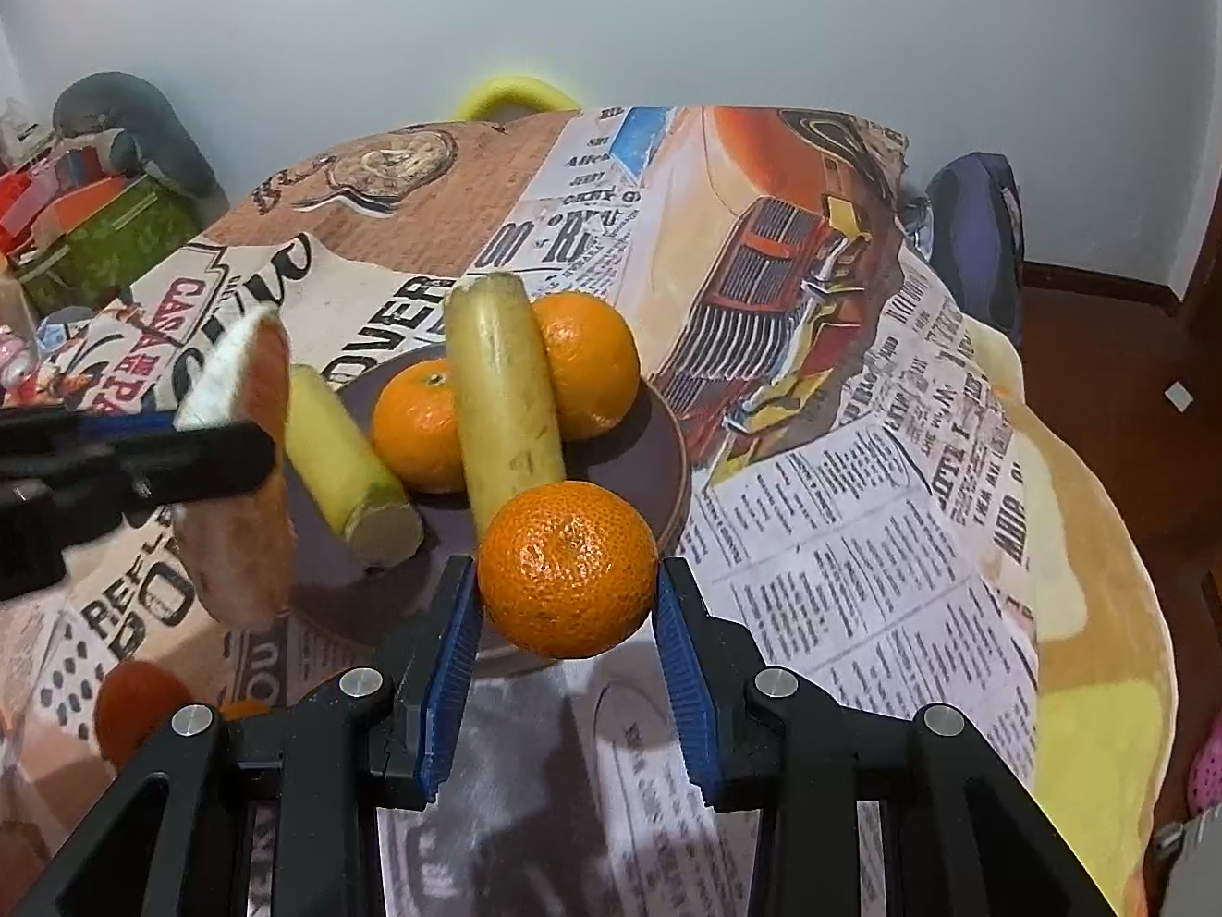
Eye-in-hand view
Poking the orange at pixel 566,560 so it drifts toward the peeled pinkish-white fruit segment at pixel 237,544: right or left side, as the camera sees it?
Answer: right
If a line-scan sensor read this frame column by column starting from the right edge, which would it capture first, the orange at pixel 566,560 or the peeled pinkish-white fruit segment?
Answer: the orange
